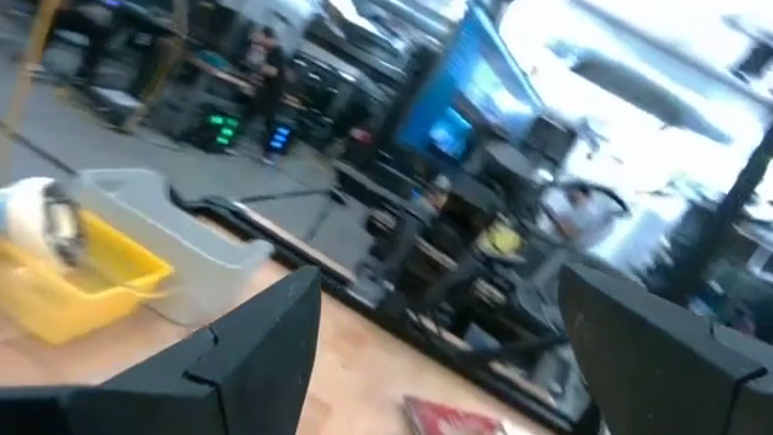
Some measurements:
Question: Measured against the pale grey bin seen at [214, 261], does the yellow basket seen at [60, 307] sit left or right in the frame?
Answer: Left.

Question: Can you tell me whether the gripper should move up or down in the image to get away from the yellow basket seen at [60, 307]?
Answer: Up.

